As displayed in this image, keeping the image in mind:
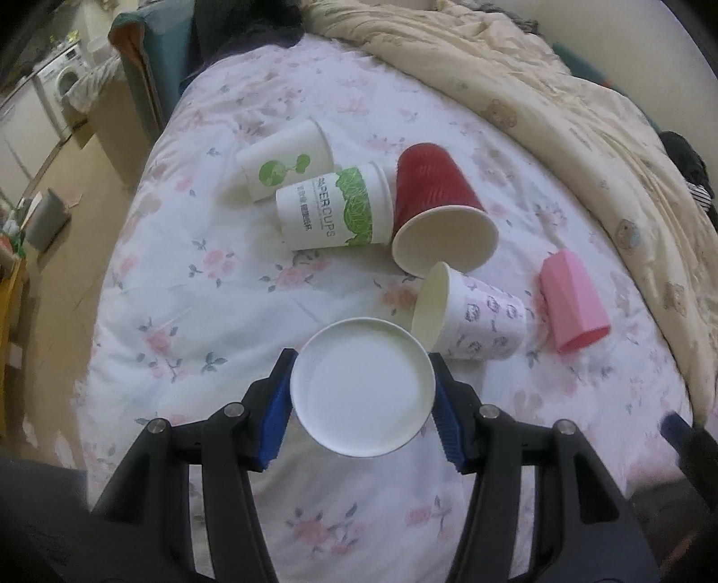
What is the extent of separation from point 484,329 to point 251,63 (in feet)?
1.946

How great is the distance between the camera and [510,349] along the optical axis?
0.180 metres

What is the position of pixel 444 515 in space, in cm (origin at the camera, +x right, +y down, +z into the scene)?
(6.5, 17.6, 15.3)

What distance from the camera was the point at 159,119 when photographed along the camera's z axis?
306 mm

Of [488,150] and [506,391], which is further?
[488,150]

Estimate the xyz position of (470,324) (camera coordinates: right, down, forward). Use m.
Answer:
(0.071, 0.024, 0.168)

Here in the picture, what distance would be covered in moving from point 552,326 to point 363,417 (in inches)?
10.25

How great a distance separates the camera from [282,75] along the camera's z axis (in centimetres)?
36.7

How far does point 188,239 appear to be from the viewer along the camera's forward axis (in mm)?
220

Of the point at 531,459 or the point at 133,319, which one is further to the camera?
the point at 133,319

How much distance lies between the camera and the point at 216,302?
20.3 cm

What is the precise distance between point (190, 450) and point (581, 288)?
1.019 feet

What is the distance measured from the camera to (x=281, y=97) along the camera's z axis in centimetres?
34.0

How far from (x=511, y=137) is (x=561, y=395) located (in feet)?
1.345

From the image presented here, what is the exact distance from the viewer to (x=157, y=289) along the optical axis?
191mm

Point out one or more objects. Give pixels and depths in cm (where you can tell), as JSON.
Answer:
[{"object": "grey bin", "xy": [45, 220]}, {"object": "floral bed sheet", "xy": [189, 287], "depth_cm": 20.3}, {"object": "white paper cup", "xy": [362, 387], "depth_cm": 8.8}, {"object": "washing machine", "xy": [63, 76]}, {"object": "teal chair", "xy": [157, 58]}, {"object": "pink cup", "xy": [572, 307], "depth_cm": 20.6}]

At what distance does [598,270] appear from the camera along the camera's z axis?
10.90 inches
